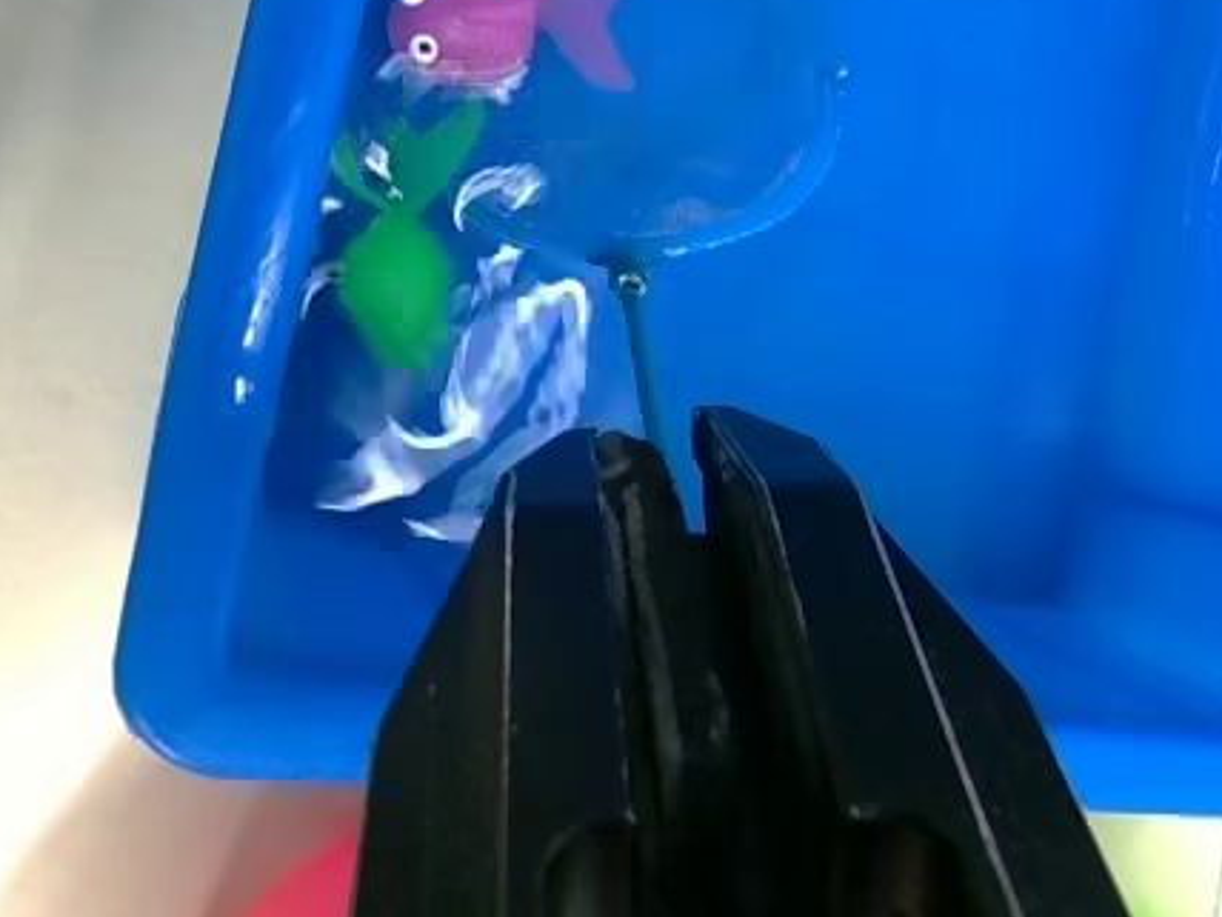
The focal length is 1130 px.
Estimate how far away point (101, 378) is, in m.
0.18
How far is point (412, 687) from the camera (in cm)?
6.4
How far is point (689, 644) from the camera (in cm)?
6.7
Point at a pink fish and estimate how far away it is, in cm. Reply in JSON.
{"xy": [461, 27], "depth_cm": 17.6}
